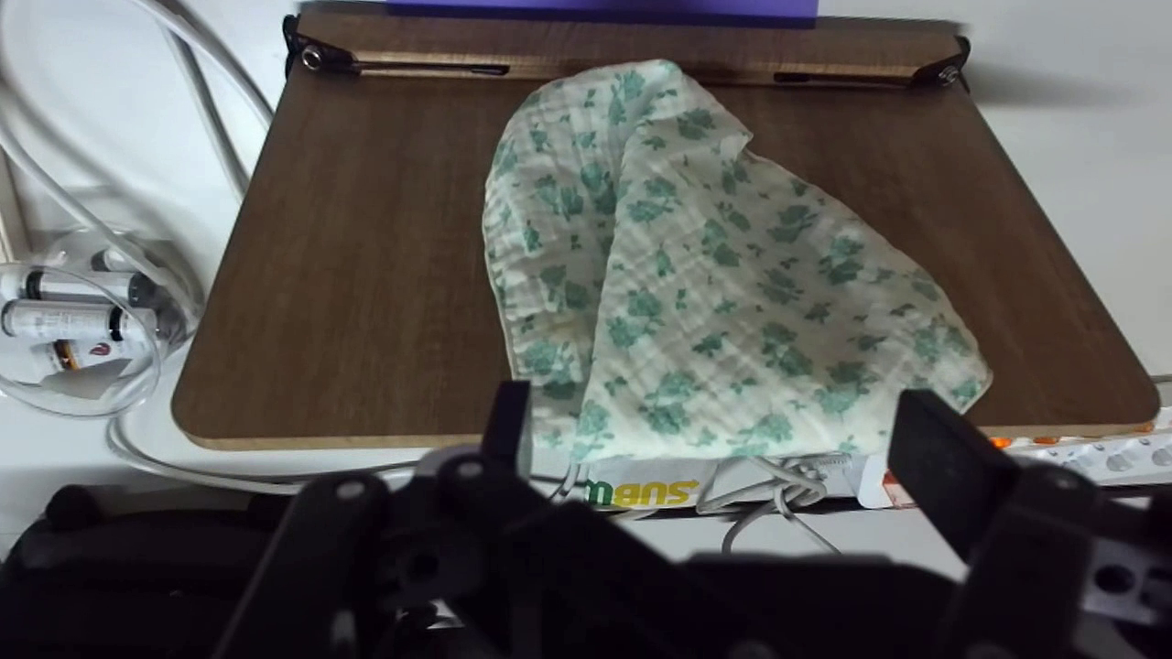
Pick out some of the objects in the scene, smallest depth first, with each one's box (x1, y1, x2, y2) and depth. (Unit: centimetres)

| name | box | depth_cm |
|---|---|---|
| white green floral cloth | [483, 61, 992, 461] | 26.7 |
| white cable | [126, 0, 274, 126] | 38.2 |
| white cable | [0, 118, 201, 329] | 41.3 |
| white marker bottle | [0, 300, 158, 342] | 42.0 |
| clear plastic container | [0, 232, 195, 417] | 42.5 |
| white marker bottle | [0, 267, 158, 307] | 43.6 |
| white cable | [164, 32, 249, 201] | 43.6 |
| white cable | [105, 417, 418, 495] | 54.2 |
| white cable | [696, 457, 841, 554] | 63.0 |

